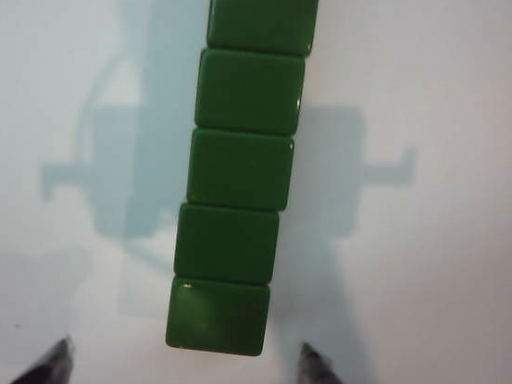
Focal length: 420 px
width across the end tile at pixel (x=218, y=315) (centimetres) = 4.3
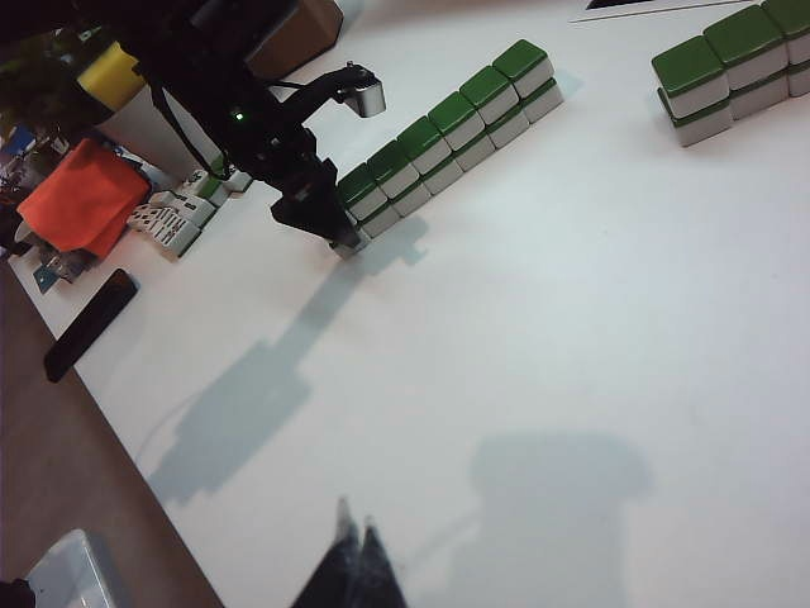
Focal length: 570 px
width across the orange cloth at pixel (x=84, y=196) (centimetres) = 16.3
